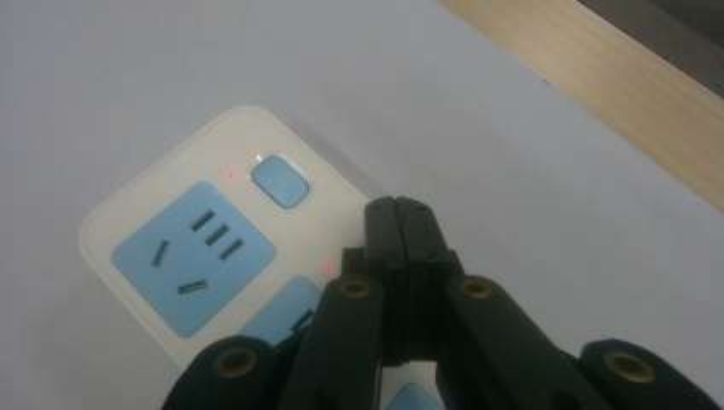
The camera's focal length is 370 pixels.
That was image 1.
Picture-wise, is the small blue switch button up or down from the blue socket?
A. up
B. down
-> A
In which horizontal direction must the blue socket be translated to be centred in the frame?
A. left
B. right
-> B
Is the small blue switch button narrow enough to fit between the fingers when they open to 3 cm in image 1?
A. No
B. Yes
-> B
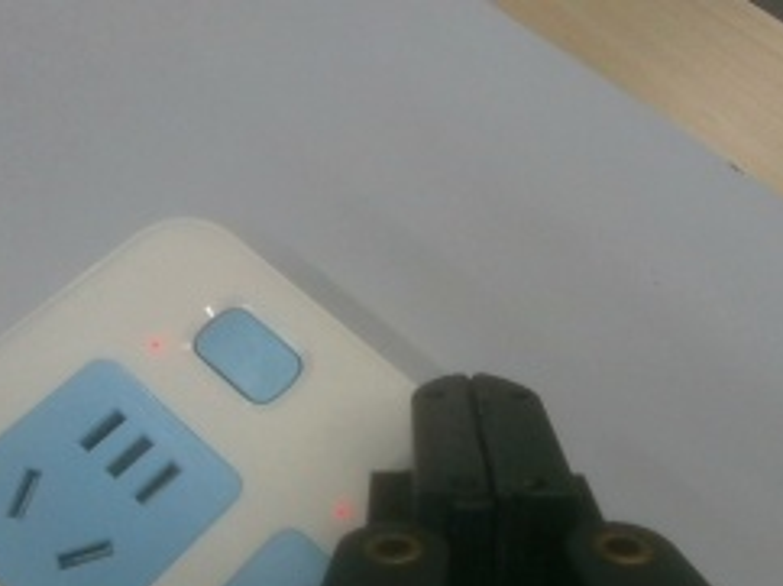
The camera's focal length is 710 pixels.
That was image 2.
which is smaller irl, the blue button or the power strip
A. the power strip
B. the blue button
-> B
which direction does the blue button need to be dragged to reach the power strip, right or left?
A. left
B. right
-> A
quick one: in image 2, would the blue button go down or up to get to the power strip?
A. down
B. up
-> A
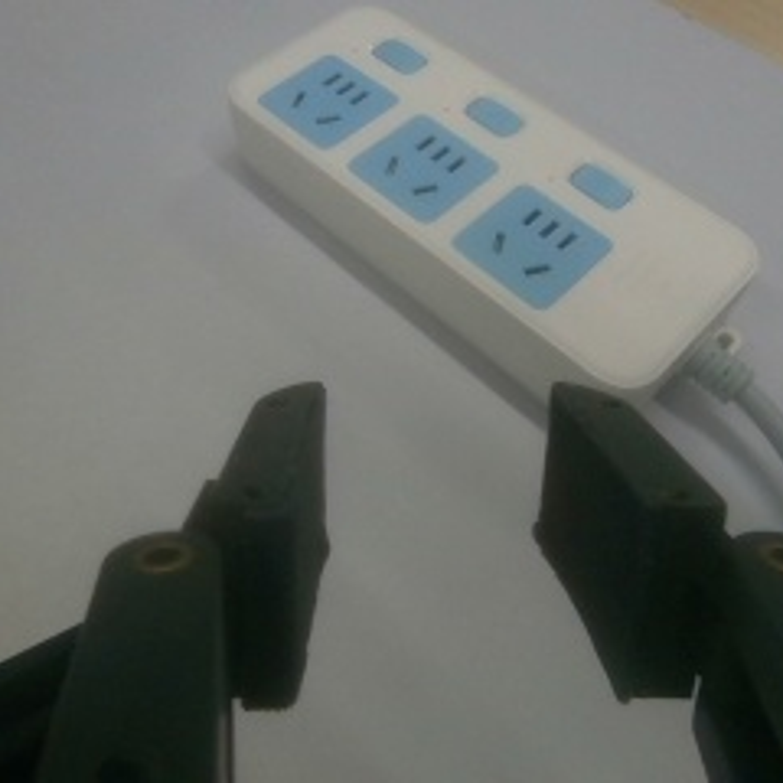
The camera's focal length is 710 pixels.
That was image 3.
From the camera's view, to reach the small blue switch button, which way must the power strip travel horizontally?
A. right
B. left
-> B
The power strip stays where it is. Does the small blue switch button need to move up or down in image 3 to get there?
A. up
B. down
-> B
